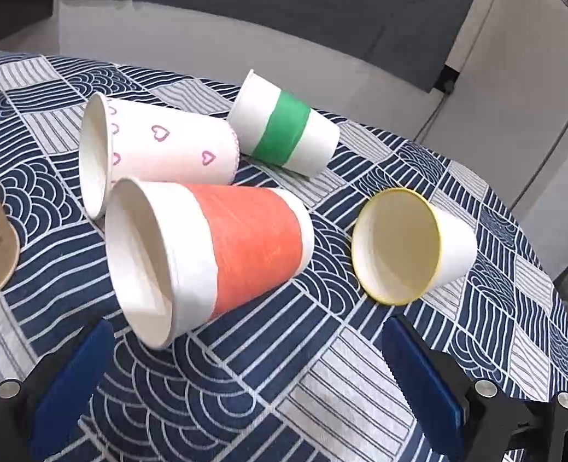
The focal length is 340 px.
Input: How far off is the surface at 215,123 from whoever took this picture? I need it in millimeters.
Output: approx. 205 mm
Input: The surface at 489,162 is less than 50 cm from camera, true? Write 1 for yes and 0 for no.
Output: 0
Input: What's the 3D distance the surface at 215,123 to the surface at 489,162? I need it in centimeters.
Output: approx. 84.5 cm
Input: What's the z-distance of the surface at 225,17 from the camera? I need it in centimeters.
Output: approx. 75.2 cm
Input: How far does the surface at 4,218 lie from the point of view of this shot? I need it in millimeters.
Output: approx. 133 mm
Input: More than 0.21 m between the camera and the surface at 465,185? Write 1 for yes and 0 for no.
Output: 1
